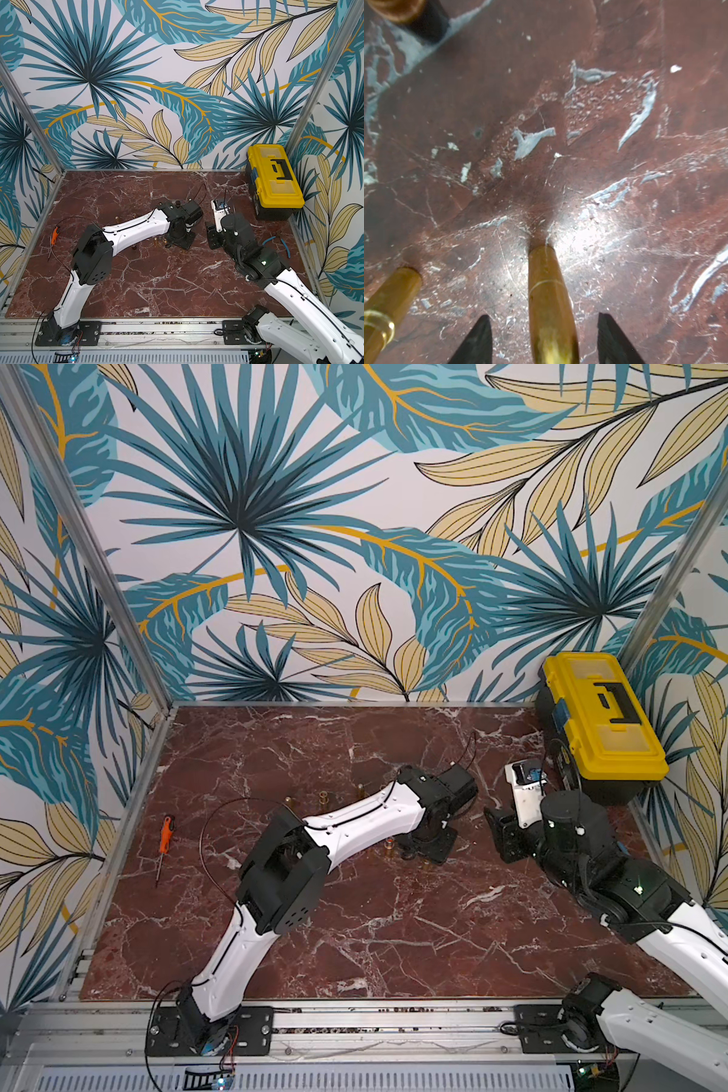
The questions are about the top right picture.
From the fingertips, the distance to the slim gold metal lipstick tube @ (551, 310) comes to 0.6 cm.
